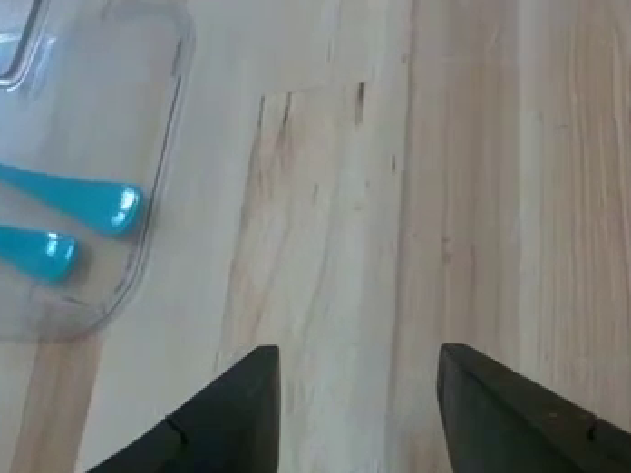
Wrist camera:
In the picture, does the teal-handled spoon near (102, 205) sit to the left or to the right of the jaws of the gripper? Left
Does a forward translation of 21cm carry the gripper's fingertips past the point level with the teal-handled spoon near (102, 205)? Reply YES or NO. YES
